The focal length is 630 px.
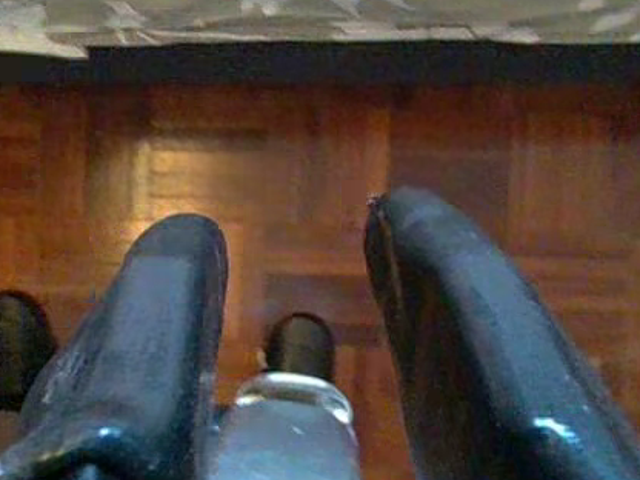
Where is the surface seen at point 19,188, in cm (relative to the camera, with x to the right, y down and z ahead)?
(-33.9, -5.8, 67.4)

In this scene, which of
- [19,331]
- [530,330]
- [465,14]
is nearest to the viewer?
[530,330]

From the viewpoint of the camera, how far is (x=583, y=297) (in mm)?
698

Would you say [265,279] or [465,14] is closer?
[465,14]

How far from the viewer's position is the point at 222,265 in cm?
8.7

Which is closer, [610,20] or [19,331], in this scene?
[610,20]

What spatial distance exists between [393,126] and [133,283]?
0.634 metres

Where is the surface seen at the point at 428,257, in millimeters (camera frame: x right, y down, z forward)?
(13, 2, 75)

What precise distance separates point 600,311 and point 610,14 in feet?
1.159

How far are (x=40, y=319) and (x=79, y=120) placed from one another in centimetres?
22.5

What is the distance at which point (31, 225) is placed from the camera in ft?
2.212

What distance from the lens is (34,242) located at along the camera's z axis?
2.211 ft

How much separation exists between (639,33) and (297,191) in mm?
348

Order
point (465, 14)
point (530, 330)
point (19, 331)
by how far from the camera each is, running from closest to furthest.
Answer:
point (530, 330), point (465, 14), point (19, 331)

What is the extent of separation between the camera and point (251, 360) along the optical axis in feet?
2.231

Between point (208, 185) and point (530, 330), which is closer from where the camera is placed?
point (530, 330)

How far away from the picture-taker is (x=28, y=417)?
6.1 cm

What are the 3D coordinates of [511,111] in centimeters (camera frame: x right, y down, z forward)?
(20.7, -13.9, 68.6)

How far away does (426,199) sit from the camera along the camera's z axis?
90mm

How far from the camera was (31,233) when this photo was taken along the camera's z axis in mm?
674

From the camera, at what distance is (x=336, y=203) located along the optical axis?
2.237ft

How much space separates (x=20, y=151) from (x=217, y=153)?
8.73 inches

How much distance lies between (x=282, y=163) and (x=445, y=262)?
617 mm
